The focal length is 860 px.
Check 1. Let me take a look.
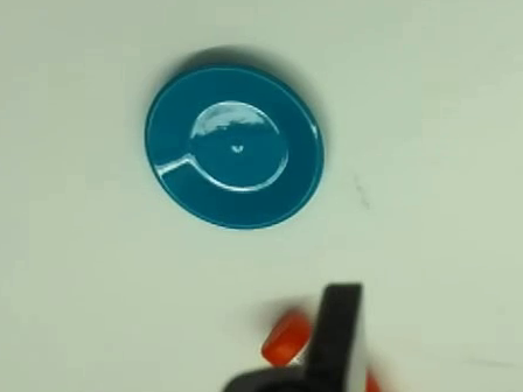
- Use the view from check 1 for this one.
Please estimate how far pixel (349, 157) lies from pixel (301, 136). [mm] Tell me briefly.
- Straight line: 29 millimetres.
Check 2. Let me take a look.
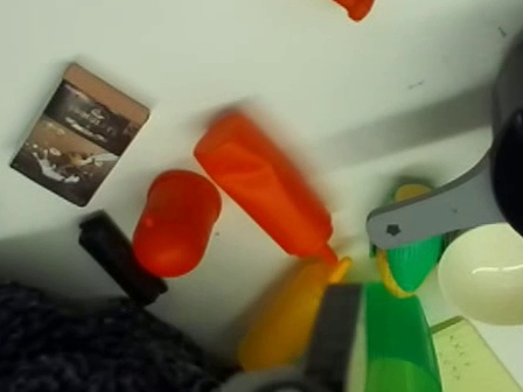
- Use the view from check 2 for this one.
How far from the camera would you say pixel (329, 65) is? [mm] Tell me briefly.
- The depth is 479 millimetres.
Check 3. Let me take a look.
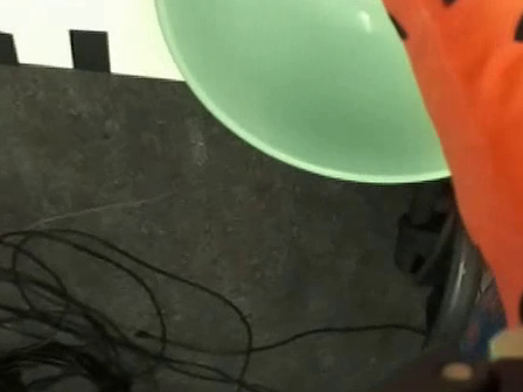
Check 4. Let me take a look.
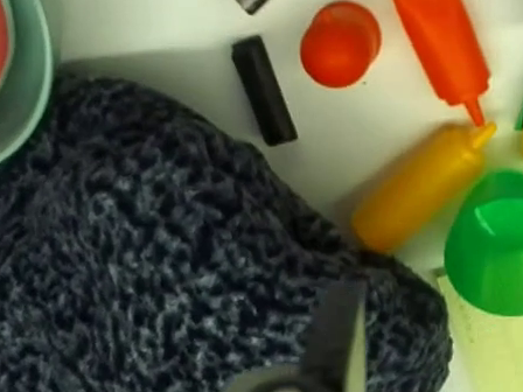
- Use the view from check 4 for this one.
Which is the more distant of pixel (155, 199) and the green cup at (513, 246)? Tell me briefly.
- It would be the green cup at (513, 246).
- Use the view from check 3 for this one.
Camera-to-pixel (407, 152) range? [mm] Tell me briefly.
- Depth: 353 millimetres.
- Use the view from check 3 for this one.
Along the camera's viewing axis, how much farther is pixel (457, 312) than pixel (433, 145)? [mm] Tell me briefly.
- Just about 402 millimetres.
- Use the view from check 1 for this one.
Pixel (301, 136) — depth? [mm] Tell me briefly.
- 474 millimetres from the camera.
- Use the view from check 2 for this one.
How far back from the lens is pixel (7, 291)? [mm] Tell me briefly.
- The depth is 571 millimetres.
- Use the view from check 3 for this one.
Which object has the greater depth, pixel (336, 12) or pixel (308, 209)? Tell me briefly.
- I think pixel (308, 209).
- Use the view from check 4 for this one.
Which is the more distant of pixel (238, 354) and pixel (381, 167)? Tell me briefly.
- Pixel (381, 167), I'd say.
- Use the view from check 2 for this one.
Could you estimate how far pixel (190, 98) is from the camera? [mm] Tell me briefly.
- It's about 507 millimetres away.
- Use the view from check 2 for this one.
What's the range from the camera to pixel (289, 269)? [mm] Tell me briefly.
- The camera is 571 millimetres from pixel (289, 269).
